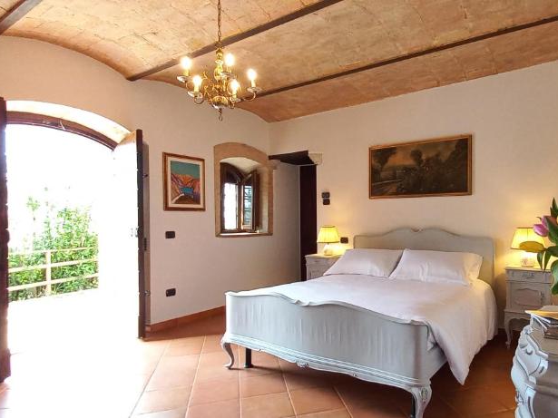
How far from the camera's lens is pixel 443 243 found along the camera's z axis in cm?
385

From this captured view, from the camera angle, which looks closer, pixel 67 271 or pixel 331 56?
pixel 331 56

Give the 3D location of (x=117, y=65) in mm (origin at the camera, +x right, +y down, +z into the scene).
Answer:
(-1653, -1520, 4154)

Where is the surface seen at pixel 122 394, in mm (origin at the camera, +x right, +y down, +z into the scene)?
(-1089, 1345, 2829)

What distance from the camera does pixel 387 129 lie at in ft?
14.6

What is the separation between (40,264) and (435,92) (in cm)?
658

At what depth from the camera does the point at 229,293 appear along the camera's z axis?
10.4ft

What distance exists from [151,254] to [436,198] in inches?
133

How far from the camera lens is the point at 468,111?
376 centimetres

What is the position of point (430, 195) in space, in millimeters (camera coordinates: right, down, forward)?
(1830, -164, 4058)

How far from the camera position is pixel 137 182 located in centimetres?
407

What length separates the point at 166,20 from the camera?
3181 mm

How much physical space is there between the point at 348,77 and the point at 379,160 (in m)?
1.12

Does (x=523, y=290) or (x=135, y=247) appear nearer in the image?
(x=523, y=290)

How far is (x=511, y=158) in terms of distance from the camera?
11.4 ft

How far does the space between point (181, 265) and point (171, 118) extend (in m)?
1.80

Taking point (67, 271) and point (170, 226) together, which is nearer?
point (170, 226)

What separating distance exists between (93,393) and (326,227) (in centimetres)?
304

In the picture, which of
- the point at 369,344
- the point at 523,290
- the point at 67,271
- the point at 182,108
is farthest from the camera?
the point at 67,271

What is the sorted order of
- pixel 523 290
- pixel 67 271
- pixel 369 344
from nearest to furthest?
pixel 369 344 → pixel 523 290 → pixel 67 271

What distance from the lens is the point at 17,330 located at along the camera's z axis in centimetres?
475

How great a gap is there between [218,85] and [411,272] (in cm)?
251

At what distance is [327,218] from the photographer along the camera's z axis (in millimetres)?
5088
